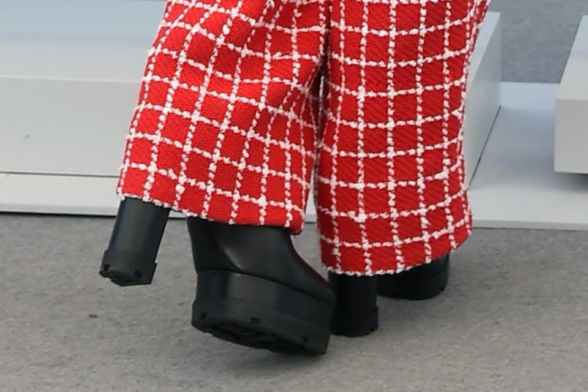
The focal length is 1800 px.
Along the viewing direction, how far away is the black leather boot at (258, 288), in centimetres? 148.1 centimetres
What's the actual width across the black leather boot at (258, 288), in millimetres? 97 millimetres
